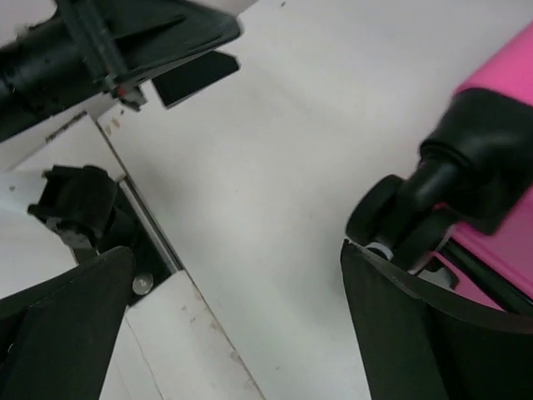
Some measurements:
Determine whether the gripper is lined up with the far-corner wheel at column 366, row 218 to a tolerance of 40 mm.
No
